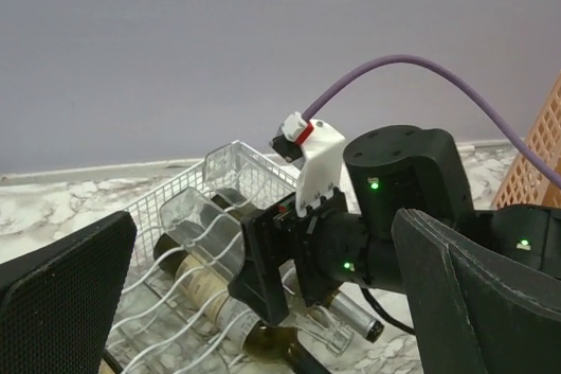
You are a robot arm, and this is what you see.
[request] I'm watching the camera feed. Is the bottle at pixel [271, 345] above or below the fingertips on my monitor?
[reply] below
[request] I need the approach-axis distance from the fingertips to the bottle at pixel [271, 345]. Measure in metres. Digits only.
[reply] 0.095
